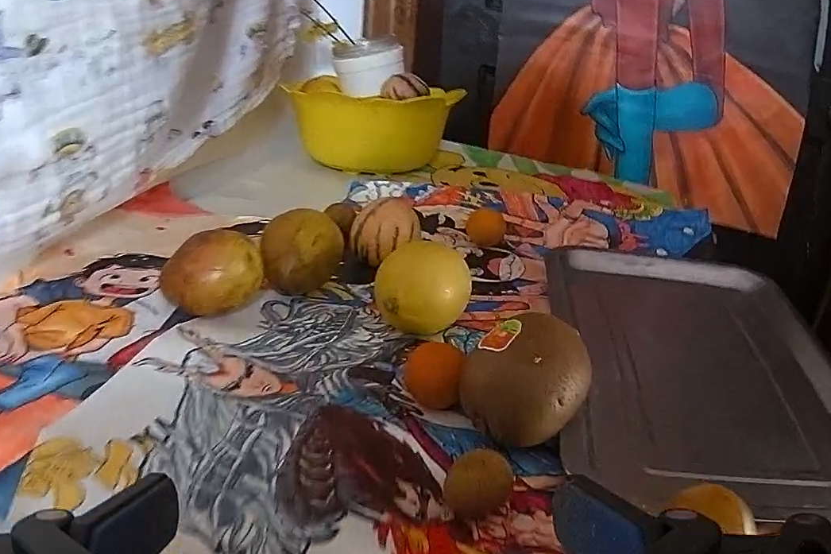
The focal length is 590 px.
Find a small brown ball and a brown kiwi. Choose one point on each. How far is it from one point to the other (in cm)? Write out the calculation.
Small brown ball: pixel (478, 481), depth ≈ 21.8 cm
Brown kiwi: pixel (524, 380), depth ≈ 24.3 cm
Offset across the image ≈ 4.4 cm
Depth offset = 24.3 − 21.8 = 2.5 cm
Distance = √(offset across the image² + depth offset²) = √(4.4² + 2.5²) = 5.1 cm
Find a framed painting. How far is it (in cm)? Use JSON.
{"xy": [663, 8], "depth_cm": 79.6}
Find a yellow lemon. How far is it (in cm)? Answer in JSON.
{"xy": [423, 288], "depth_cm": 32.8}
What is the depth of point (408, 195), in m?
0.585
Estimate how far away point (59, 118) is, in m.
0.324
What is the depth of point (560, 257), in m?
0.452
